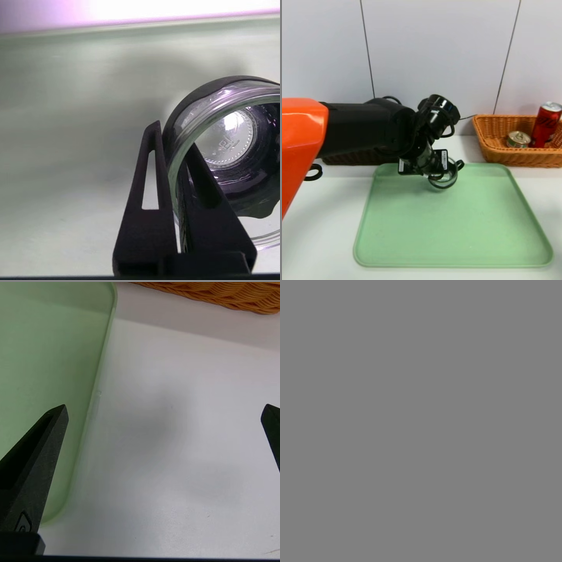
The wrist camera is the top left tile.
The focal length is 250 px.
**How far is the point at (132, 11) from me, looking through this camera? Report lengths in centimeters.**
16.0 cm.

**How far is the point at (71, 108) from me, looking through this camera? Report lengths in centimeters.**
16.1 cm.

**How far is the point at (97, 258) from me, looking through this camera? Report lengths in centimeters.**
17.3 cm.

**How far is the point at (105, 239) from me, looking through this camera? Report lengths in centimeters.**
17.2 cm.

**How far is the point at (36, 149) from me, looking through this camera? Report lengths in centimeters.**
16.1 cm.

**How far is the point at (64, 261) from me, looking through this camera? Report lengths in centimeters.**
17.0 cm.

